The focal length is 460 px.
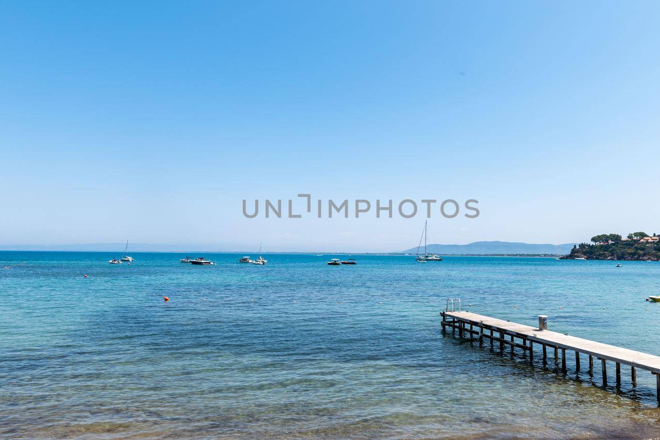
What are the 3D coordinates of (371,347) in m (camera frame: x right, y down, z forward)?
(2.30, 6.90, 25.27)

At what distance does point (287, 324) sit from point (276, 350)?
27.1 feet

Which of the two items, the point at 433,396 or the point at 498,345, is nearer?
the point at 433,396

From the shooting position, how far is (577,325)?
105 ft

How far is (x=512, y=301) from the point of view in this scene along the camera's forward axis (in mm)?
48925

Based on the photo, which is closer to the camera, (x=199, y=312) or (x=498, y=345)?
(x=498, y=345)

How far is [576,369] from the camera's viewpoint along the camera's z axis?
20802mm

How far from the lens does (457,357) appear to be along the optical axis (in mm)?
23823

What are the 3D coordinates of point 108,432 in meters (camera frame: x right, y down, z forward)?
(-6.29, 6.05, 13.84)

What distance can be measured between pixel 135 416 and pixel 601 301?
48364mm

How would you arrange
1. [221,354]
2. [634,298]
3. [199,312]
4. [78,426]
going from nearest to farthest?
[78,426] → [221,354] → [199,312] → [634,298]

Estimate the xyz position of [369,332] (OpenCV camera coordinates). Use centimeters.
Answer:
(258, 720, 2969)

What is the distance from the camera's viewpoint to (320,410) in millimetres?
15358

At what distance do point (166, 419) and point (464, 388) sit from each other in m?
10.8

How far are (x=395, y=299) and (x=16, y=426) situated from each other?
40.0 m

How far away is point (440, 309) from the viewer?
42.2 meters

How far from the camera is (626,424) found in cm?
1382

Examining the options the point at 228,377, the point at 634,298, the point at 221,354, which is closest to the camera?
the point at 228,377

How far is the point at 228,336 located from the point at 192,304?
18667mm

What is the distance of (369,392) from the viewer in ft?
56.2

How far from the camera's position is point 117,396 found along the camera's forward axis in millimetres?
16994

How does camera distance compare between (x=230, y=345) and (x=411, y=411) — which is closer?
(x=411, y=411)

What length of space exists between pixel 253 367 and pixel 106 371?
20.1 feet
